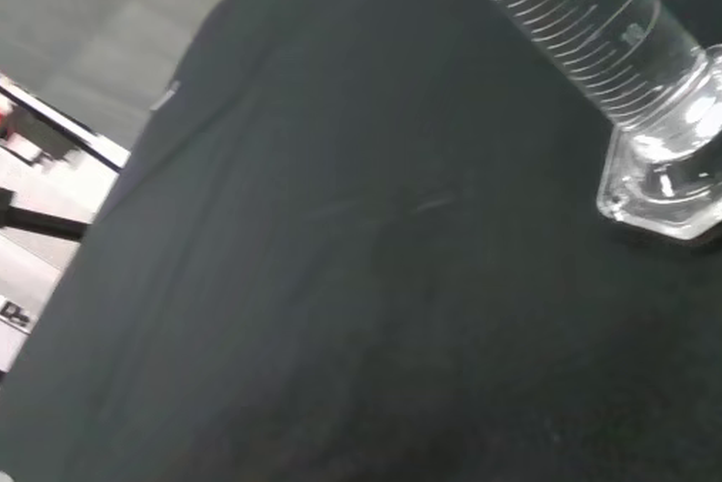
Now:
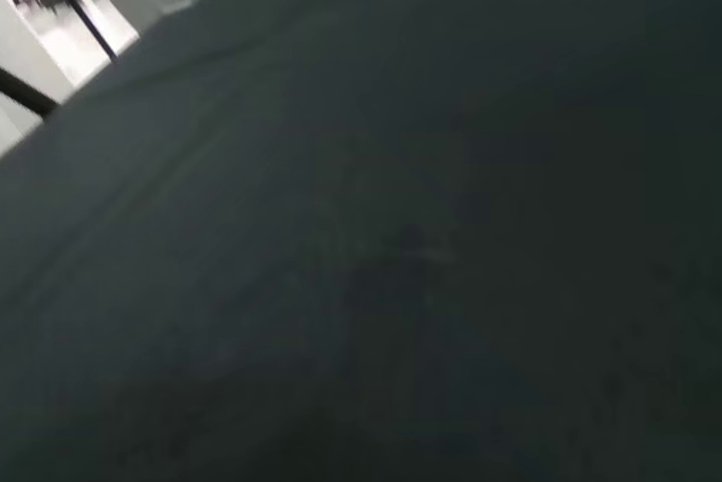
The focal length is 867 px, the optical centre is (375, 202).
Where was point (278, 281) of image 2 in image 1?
[314, 280]
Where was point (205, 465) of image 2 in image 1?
[300, 443]
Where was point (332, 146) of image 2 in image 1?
[325, 155]
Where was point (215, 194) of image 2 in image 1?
[242, 235]
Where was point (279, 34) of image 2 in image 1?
[254, 85]
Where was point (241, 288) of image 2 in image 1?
[286, 298]
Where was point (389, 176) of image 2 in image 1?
[379, 157]
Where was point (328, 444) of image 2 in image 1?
[392, 383]
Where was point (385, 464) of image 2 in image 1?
[441, 377]
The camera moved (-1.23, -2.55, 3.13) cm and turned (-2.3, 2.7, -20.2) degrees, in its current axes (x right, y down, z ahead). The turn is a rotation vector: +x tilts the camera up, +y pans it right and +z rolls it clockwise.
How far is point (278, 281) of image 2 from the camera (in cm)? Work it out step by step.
In image 1: (314, 280)
Lens distortion: small
Without the rotation = (314, 280) rotated by (2.3, -2.7, 20.2) degrees = (257, 213)
Parallax in y = 213 - 281 = -68 px
Pixels from centre = 213 - 202 = 11 px
Depth = (focal length * move down - pixels from centre * move ahead) / parallax = (867 * (-2.55) - 11 * 3.13) / (-68) = (-2210.85 - 34.43) / (-68) = -2245.28 / (-68) = 33.0 cm
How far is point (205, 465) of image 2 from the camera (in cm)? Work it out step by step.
In image 1: (300, 443)
Lens distortion: small
Without the rotation = (300, 443) rotated by (2.3, -2.7, 20.2) degrees = (188, 361)
Parallax in y = 361 - 465 = -104 px
Pixels from centre = 361 - 202 = 159 px
Depth = (focal length * move down - pixels from centre * move ahead) / parallax = (867 * (-2.55) - 159 * 3.13) / (-104) = (-2210.85 - 497.67) / (-104) = -2708.52 / (-104) = 26.0 cm
